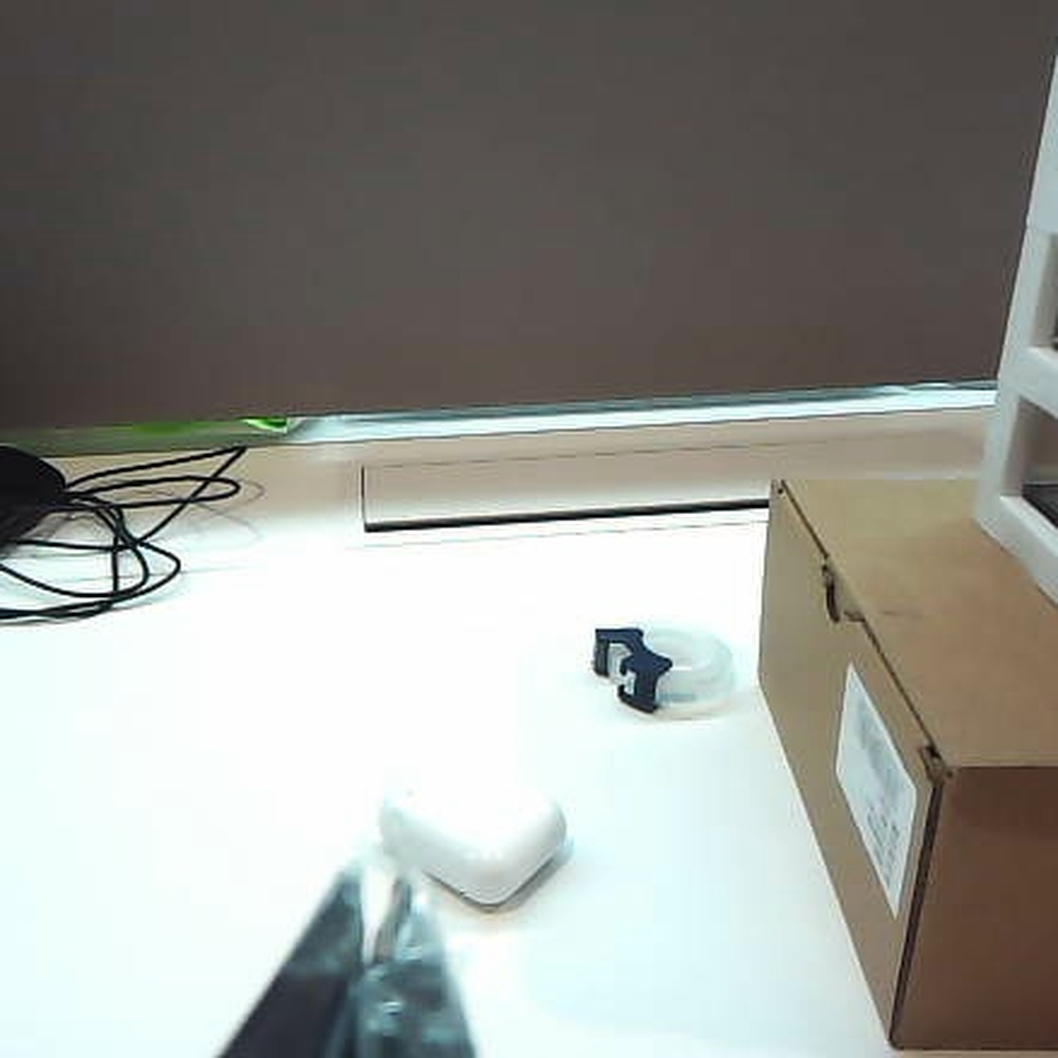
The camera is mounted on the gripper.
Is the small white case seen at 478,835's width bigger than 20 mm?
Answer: yep
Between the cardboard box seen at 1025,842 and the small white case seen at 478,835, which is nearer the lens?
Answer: the cardboard box
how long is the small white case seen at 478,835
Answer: 5.0 cm
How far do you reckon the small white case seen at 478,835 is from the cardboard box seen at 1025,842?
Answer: 14.9 cm
